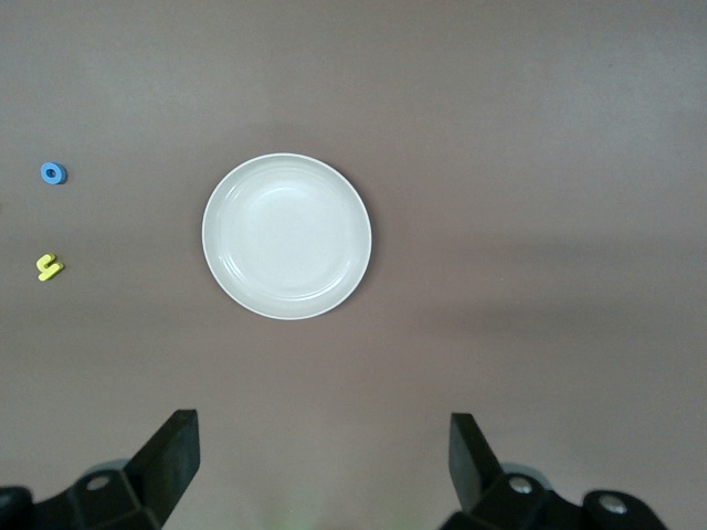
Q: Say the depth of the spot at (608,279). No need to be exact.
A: ~0.53 metres
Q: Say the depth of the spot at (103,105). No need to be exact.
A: ~0.49 metres
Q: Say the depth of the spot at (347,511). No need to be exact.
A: ~0.63 metres
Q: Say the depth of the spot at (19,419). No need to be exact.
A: ~0.60 metres
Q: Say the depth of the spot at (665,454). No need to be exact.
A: ~0.58 metres
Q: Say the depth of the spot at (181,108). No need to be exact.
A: ~0.49 metres
